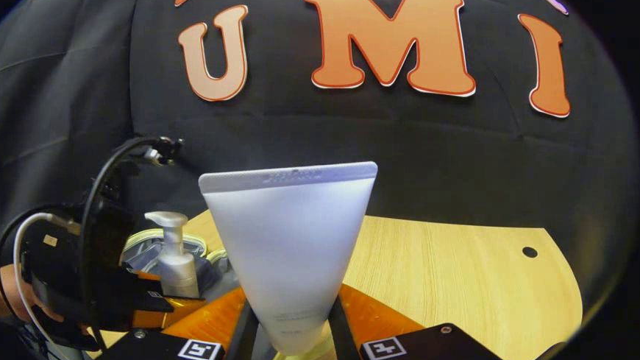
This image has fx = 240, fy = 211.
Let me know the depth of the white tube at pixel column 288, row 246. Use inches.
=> approx. 3.0 in
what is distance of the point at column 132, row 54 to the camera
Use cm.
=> approx. 58.8 cm
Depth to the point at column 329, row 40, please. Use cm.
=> approx. 42.4 cm
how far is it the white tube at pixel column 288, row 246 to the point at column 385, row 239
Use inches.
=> approx. 20.3 in
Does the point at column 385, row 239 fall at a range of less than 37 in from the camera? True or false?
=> true
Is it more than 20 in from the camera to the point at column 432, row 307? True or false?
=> false
